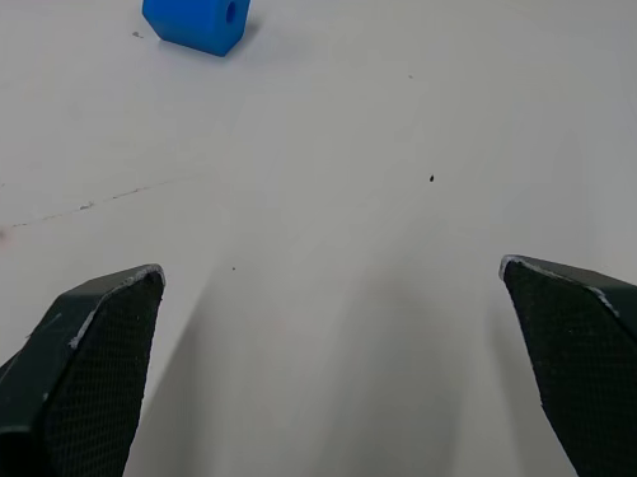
Question: Has pixel 528,277 got more than 6 inches of space between it and the camera?
[A] Yes
[B] No
Answer: [B]

Question: Has pixel 420,377 got more than 2 inches of space between it and the camera?
[A] Yes
[B] No
Answer: [A]

Question: Has pixel 181,421 got more than 2.9 inches of space between it and the camera?
[A] No
[B] Yes
Answer: [B]

Question: Has pixel 289,453 got more than 8 inches of space between it and the camera?
[A] Yes
[B] No
Answer: [B]

